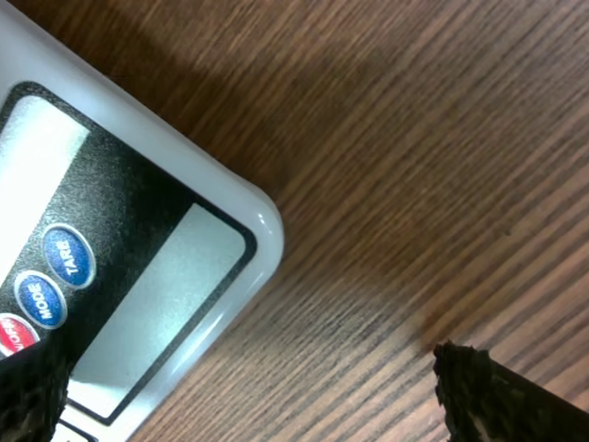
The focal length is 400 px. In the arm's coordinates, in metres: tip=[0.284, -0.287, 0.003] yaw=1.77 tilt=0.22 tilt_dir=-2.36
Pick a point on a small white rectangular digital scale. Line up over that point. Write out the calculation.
Small white rectangular digital scale: pixel (49, 201)
Going straight down, the gripper lands at: (263, 335)
Gap right in the picture ~ -0.041 m
Gap up in the picture ~ 0.041 m
Picture right, in the arm's axes = (cos(yaw), sin(yaw)) = (cos(1.77), sin(1.77)) = (-0.198, 0.980)
Picture up, in the arm's axes = (-sin(yaw), cos(yaw)) = (-0.980, -0.198)
Move = gap right * picture right + gap up * picture up = -0.041 * (-0.198, 0.980) + 0.041 * (-0.980, -0.198) = (-0.032, -0.048) m
New position = tip + move = (0.284, -0.287) + (-0.032, -0.048) = (0.252, -0.335) m
Distance to move = sqrt((-0.032)**2 + (-0.048)**2) = 0.058 m
Lined up before moving (within 0.02 m)? 0.058 >= 0.02, so no
